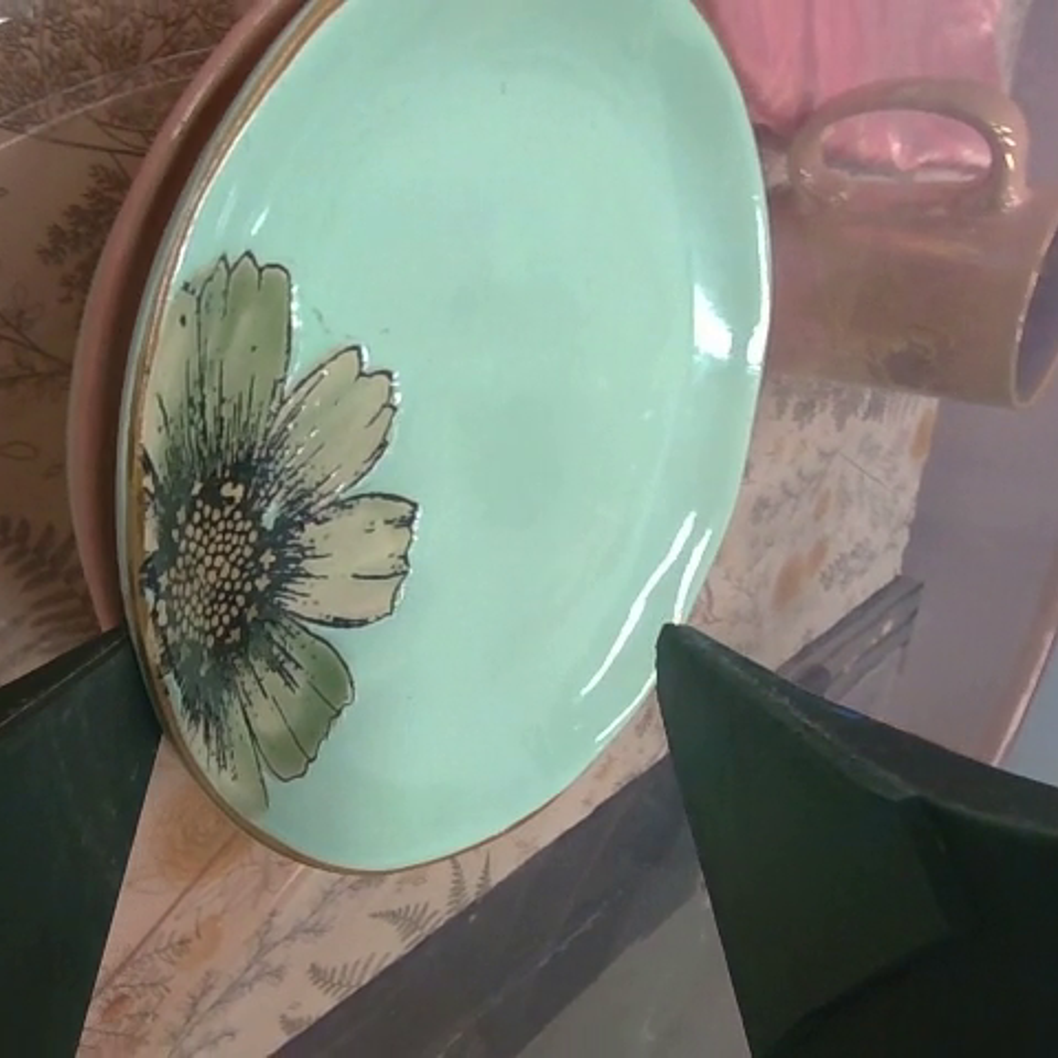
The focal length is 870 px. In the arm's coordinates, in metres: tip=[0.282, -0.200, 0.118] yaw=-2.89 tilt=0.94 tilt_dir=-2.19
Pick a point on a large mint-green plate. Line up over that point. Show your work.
Large mint-green plate: pixel (483, 210)
Going straight down, the gripper lands at: (314, 599)
Offset right in the image ≈ 0.043 m
Offset up in the image ≈ 0.072 m
Image right, in the arm's axes = (cos(yaw), sin(yaw)) = (cos(-2.89), sin(-2.89)) = (-0.969, -0.249)
Image up, in the arm's axes = (-sin(yaw), cos(yaw)) = (0.249, -0.969)
Move = offset right · image right + offset up · image up = 0.043 · (-0.969, -0.249) + 0.072 · (0.249, -0.969) = (-0.024, -0.080) m
Target = tip + move = (0.282, -0.200) + (-0.024, -0.080) = (0.258, -0.280) m
Distance to move = √((-0.024)² + (-0.080)²) = 0.084 m
Lined up to begin with (within 0.02 m)? 0.084 ≥ 0.02, so no
